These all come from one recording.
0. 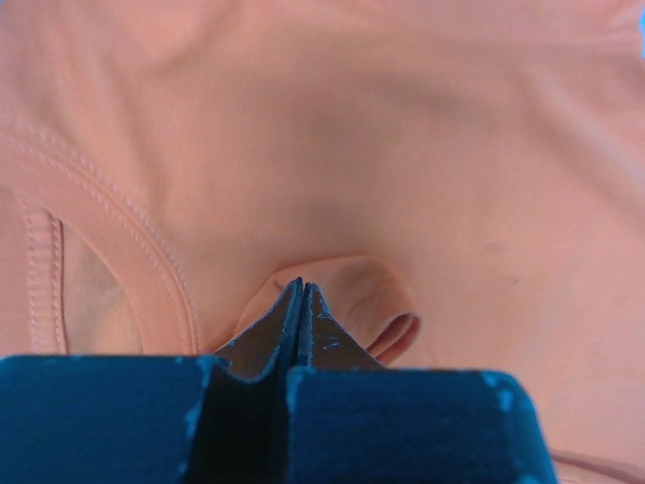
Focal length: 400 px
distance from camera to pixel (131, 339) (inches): 6.6
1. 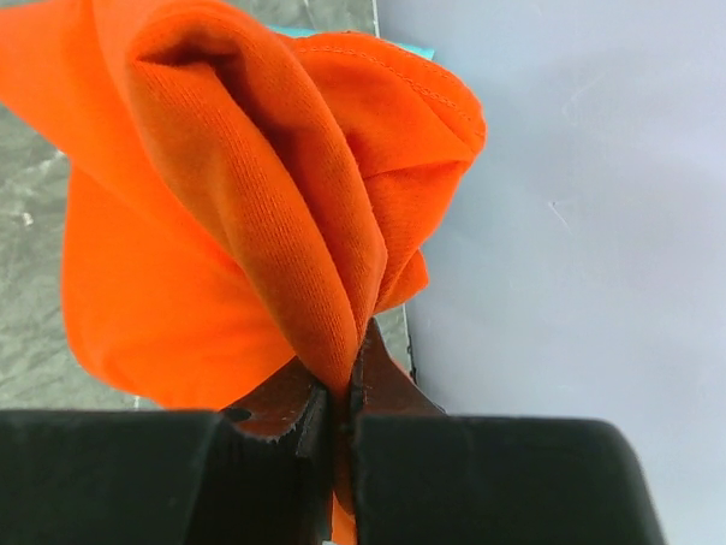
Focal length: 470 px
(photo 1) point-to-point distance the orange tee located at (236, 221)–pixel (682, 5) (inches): 10.1
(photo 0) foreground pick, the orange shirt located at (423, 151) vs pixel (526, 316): orange shirt located at (423, 151)
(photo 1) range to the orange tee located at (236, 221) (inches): 3.6
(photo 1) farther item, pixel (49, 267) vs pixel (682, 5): pixel (49, 267)
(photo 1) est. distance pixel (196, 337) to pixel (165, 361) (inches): 0.8
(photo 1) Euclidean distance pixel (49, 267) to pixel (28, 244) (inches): 0.7
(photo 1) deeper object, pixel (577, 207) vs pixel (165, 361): pixel (577, 207)
